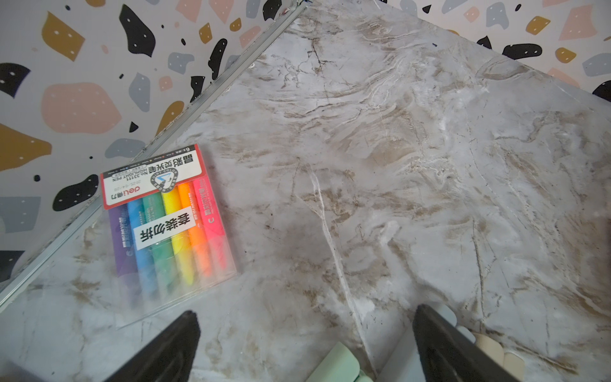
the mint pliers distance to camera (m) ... 0.15
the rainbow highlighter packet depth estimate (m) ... 0.19
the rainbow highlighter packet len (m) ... 0.13
